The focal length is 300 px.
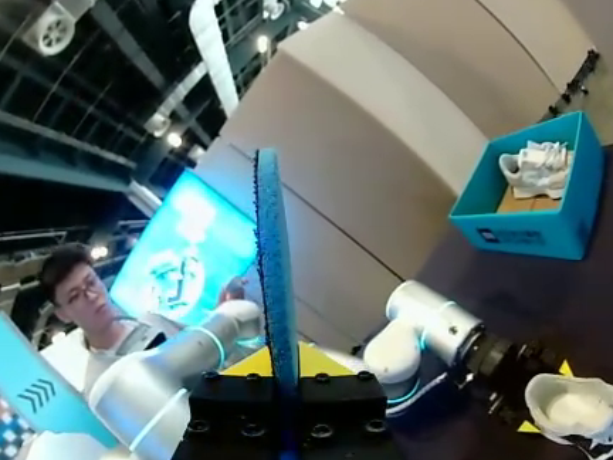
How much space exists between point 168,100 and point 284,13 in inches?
134.48

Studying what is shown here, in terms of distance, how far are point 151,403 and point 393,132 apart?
172.6cm

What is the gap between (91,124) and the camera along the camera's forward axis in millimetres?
5092

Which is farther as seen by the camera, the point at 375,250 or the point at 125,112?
the point at 125,112

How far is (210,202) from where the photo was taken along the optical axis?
1.645 meters

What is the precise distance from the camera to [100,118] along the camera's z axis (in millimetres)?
5222

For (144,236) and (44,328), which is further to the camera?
(44,328)

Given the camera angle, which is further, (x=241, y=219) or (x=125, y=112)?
(x=125, y=112)

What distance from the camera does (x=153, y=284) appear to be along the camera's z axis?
166.2cm

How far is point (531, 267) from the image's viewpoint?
1.725 ft

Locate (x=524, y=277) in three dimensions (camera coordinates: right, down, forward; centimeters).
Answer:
(48.5, 10.2, 53.0)

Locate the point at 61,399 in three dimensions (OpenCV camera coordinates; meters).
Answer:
(-1.888, 1.329, 1.451)

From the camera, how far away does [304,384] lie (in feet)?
0.273

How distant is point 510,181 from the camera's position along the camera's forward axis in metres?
0.671

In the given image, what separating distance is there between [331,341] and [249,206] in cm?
110.7

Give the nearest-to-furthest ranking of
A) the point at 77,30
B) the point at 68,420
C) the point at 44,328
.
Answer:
the point at 68,420
the point at 77,30
the point at 44,328

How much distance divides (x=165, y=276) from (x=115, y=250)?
6.757 m

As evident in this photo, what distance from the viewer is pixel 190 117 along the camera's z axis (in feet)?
22.186

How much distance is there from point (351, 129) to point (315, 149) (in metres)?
0.254

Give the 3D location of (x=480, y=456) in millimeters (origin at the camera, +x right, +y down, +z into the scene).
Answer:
(302, 378, 331)

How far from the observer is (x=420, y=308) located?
49.4 cm

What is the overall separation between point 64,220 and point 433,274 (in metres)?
7.830

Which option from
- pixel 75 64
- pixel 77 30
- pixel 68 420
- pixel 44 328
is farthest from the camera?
pixel 44 328
